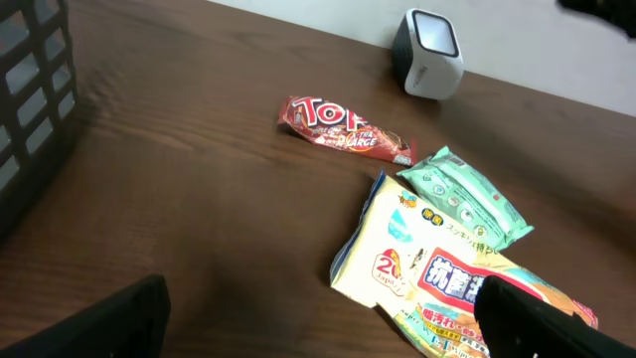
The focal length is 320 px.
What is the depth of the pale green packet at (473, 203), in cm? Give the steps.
Actual size ~ 12.2 cm
Edge pixels: (421, 162), (518, 238)
Size in the image = sqrt((518 - 421)**2 + (238 - 162)**2) = 123 px
Depth = focal length * actual size / size in the image = 320 * 12.2 / 123 = 31.7 cm
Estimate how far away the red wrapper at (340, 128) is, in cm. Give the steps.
Actual size ~ 16.0 cm
Edge pixels: (281, 108), (415, 155)
Size in the image = sqrt((415 - 281)**2 + (155 - 108)**2) = 142 px
Depth = focal length * actual size / size in the image = 320 * 16.0 / 142 = 36.1 cm
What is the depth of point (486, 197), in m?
0.321
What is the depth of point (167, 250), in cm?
22.6
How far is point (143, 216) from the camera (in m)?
0.237
